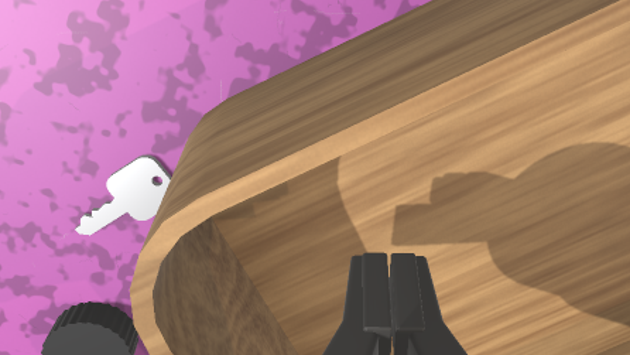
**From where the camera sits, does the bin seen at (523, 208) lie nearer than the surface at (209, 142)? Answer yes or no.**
no

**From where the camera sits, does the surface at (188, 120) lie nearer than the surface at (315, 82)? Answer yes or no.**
no

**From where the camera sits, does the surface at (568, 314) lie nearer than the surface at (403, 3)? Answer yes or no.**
no

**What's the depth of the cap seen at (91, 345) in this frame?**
235 millimeters

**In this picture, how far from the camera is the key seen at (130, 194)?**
224 millimeters

